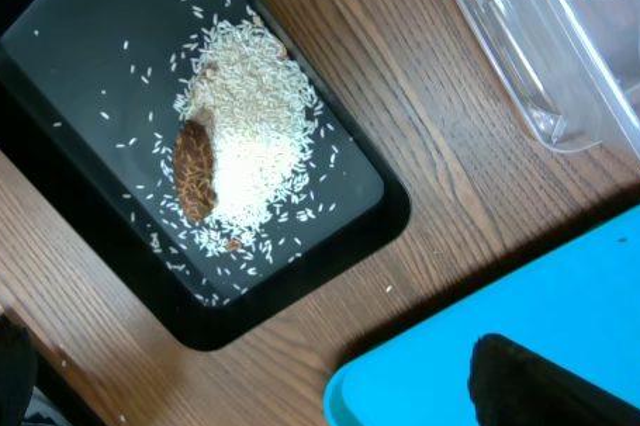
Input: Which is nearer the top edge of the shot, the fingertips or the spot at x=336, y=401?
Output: The fingertips.
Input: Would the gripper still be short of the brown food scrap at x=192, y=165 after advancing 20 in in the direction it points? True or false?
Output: False.
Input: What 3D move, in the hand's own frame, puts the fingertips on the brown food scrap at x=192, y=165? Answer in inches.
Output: Left 1.6 in / down 1.7 in / forward 7.8 in.
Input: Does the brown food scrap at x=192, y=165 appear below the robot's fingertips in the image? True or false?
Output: False.
